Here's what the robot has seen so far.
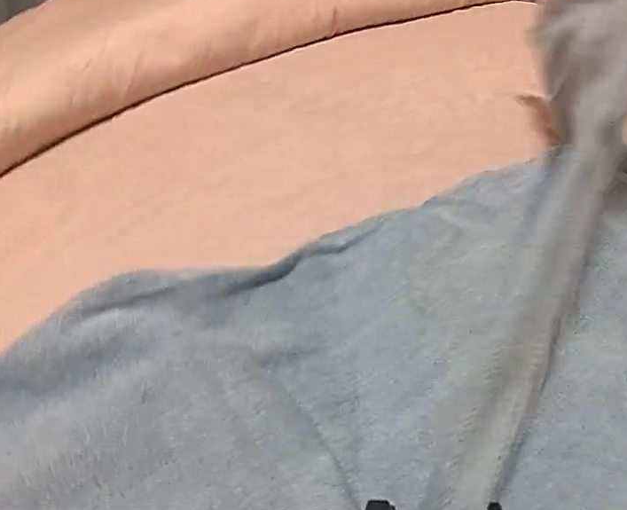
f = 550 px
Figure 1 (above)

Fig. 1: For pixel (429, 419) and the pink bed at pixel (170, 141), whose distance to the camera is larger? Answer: The pink bed at pixel (170, 141).
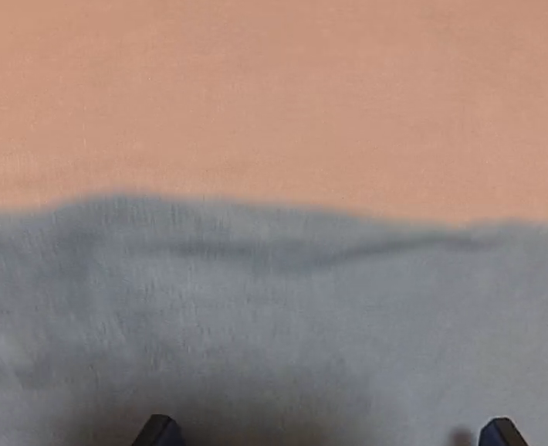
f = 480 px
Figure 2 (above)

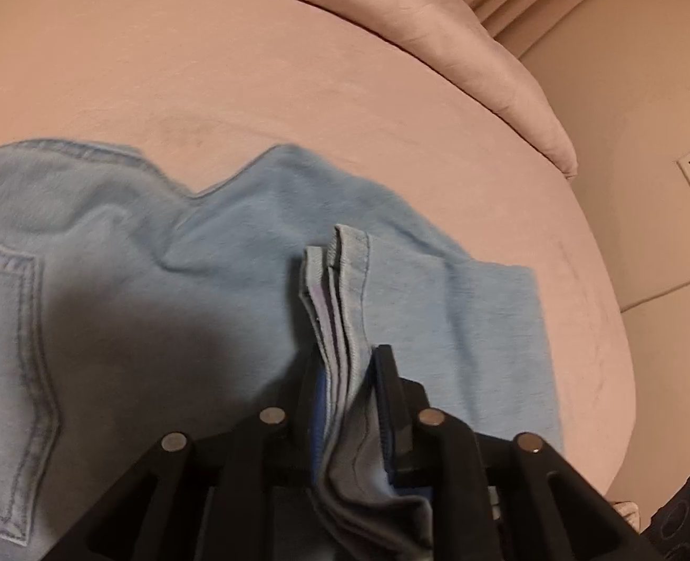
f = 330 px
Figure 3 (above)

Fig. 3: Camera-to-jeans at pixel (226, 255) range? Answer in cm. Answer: Roughly 12.2 centimetres.
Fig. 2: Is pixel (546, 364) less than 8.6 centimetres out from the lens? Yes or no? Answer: No.
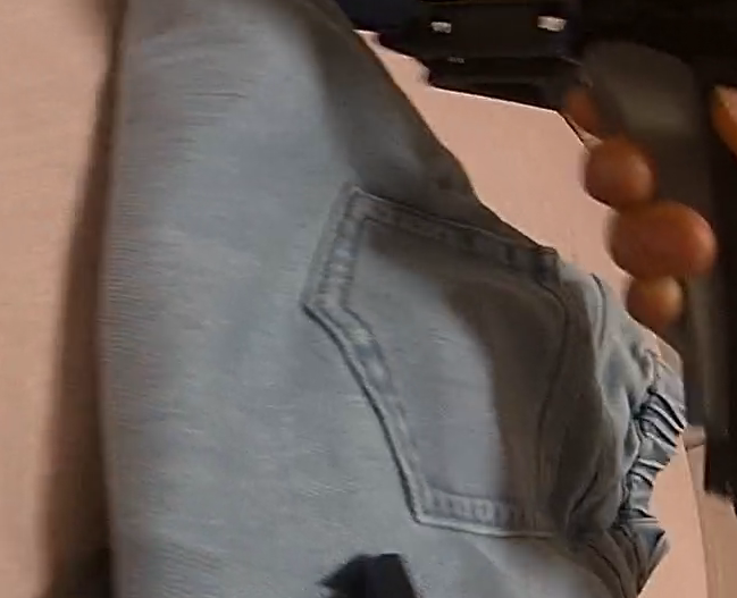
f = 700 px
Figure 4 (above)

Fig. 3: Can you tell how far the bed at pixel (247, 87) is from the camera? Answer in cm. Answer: Roughly 18.0 centimetres.
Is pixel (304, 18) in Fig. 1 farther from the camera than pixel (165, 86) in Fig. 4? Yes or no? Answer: Yes.
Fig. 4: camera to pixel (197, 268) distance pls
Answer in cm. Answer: Roughly 13.6 centimetres.
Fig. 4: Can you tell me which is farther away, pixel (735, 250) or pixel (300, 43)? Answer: Pixel (300, 43).
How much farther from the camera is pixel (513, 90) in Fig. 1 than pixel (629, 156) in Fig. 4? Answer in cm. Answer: 26.2 centimetres.
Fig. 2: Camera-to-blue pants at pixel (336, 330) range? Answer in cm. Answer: Roughly 12.9 centimetres.
